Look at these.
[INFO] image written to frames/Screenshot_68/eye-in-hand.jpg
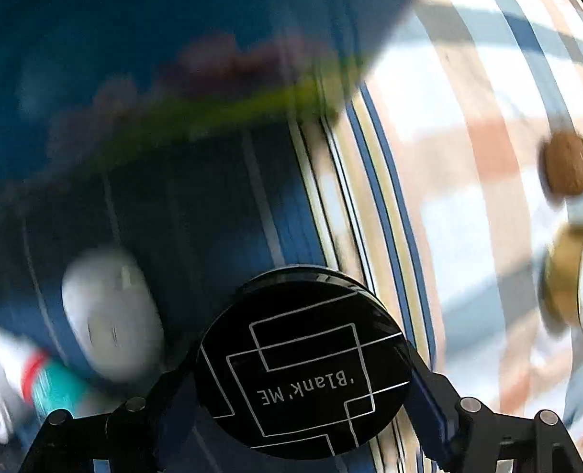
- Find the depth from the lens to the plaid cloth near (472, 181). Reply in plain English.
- Around 4.3 inches.
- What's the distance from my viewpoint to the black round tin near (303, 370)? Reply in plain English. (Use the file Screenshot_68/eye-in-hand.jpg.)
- Roughly 3.3 inches from the viewpoint.
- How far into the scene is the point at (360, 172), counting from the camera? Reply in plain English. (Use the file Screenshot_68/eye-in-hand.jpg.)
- Looks like 4.3 inches.
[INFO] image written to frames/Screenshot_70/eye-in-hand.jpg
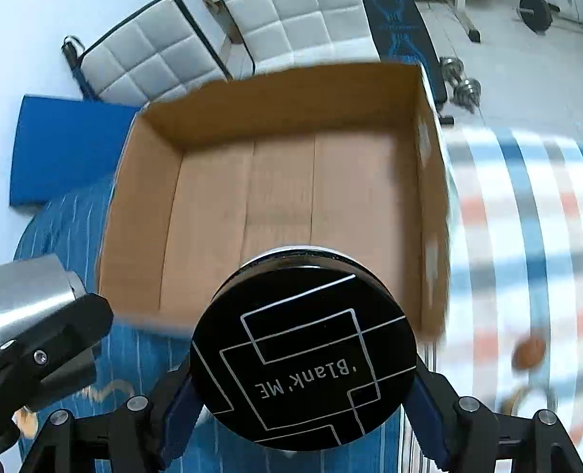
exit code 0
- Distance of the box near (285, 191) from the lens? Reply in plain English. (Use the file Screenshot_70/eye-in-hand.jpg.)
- 12.9 inches from the camera.
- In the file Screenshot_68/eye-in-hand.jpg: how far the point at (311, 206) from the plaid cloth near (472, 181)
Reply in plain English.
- Estimated: 2.8 inches.
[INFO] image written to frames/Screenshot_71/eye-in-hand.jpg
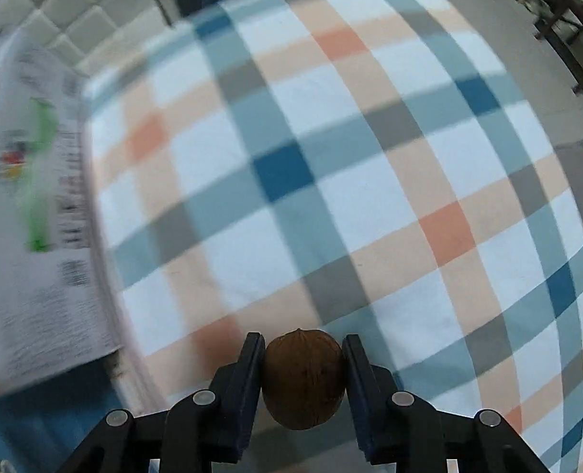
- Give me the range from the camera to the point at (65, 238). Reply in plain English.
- Depth: 5.3 inches.
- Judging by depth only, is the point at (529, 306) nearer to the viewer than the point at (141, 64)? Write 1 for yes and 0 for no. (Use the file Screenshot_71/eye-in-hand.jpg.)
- 1
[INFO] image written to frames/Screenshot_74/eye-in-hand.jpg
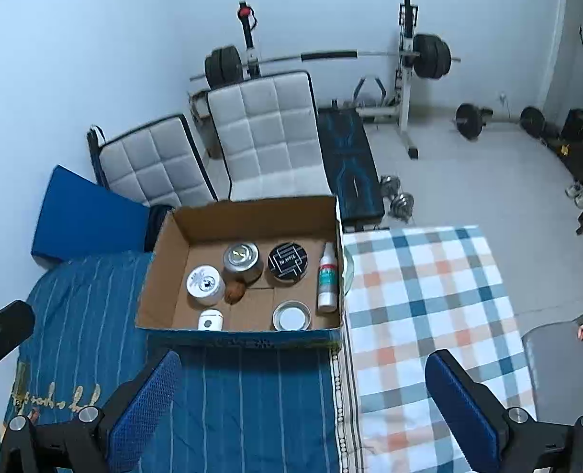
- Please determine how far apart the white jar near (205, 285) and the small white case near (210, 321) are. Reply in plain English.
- That's roughly 2.6 inches.
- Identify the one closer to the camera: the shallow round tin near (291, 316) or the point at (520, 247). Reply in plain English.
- The shallow round tin near (291, 316) is the nearer one.
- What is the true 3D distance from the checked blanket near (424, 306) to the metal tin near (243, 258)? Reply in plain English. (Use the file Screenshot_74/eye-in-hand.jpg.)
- Around 12.8 inches, point to point.
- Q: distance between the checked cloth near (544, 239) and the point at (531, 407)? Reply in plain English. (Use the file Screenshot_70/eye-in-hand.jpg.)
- Close to 6.9 inches.
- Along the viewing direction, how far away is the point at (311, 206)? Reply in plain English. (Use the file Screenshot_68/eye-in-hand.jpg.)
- It's roughly 4.4 inches from the lens.
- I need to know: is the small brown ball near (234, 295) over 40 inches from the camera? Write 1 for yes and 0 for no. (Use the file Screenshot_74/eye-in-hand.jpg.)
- 0
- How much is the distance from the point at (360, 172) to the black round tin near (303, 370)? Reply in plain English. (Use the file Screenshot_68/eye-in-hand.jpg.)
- roughly 3.0 inches
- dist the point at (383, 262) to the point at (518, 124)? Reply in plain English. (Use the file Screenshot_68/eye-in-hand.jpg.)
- Looks like 4.1 inches.
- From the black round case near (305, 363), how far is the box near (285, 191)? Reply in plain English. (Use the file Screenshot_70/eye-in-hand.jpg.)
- I get 10.4 inches.
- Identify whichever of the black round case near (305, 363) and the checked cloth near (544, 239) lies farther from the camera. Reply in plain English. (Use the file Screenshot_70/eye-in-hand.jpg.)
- The checked cloth, by depth.
